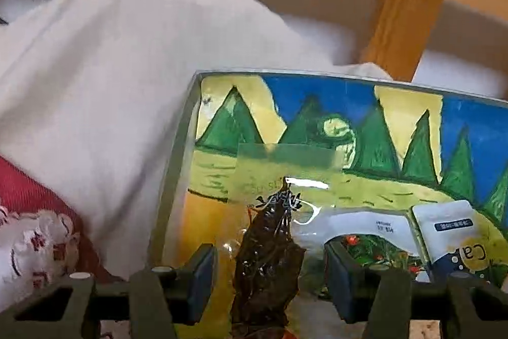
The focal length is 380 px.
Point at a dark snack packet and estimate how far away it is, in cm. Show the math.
Position in the image: (268, 257)
Edges: (236, 261), (299, 271)
Size in the image = √((299 − 236)² + (271 − 261)²) = 64 px
Physical size ≈ 2.5 cm
Distance = focal length × physical size ÷ size in the image = 380 × 2.5 ÷ 64 = 14.8 cm
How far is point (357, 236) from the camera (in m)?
0.188
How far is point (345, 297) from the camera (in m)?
0.109
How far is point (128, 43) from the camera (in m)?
0.215
